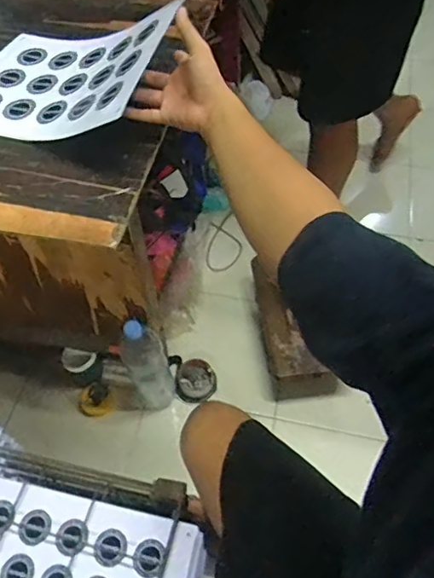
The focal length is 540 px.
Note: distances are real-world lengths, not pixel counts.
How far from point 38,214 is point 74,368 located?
0.71 metres

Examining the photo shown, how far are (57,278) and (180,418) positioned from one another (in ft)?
1.77

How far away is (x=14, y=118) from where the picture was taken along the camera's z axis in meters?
0.69

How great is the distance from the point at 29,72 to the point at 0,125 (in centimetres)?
11.6

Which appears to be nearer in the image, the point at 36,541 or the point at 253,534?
the point at 253,534

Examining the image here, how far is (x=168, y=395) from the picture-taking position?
1.27 metres

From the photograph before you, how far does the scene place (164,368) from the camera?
119.0 centimetres

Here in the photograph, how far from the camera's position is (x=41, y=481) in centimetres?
81.8

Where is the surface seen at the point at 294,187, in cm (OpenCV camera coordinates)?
(7.1, -9.4, 49.1)

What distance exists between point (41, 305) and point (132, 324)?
24.3 cm

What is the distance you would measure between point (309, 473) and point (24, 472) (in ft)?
1.38

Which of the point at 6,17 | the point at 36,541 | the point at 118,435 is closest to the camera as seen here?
the point at 36,541

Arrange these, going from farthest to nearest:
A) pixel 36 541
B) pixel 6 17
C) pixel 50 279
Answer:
pixel 50 279 > pixel 6 17 > pixel 36 541

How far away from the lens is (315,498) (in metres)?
0.68

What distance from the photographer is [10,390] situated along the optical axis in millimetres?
1345

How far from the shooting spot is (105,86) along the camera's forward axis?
2.114 feet

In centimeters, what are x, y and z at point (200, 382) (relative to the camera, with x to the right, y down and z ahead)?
(-3.9, 22.1, 131.8)

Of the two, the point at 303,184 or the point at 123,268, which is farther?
the point at 123,268

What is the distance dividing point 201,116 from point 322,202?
0.645ft

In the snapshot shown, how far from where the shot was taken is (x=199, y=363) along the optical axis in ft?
4.41

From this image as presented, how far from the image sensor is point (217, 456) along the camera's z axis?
715 mm

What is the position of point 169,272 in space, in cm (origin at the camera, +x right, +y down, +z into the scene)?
(-12.4, -4.4, 141.1)

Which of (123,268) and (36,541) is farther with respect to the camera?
(123,268)
